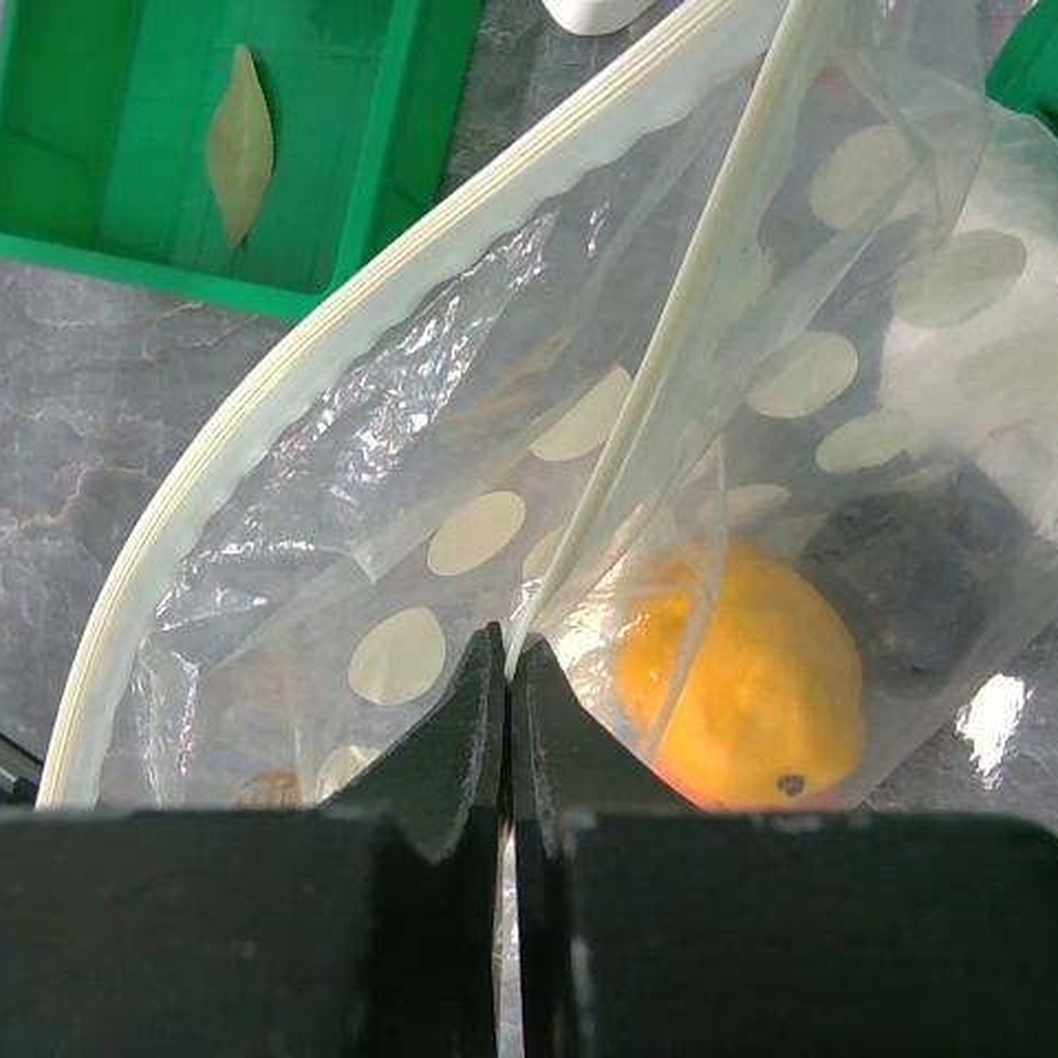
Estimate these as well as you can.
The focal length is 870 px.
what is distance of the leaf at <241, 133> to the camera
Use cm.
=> 42.8 cm
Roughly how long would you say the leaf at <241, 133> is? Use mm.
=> 98 mm
